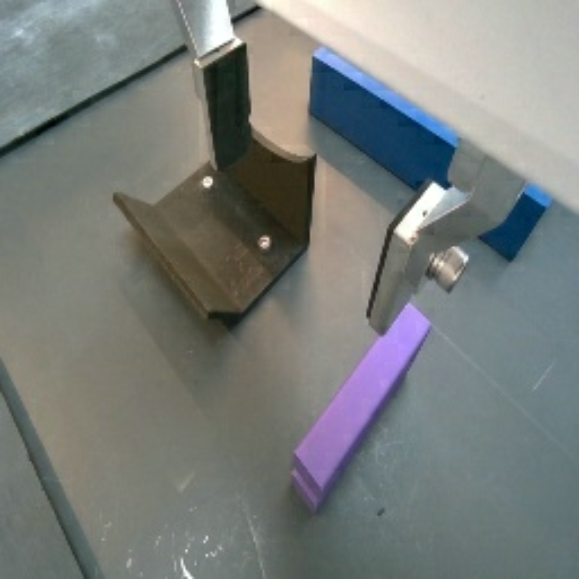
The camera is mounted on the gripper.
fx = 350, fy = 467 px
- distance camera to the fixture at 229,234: 11.8 inches
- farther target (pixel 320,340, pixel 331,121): Pixel 331,121
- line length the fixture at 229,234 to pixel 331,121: 6.0 inches
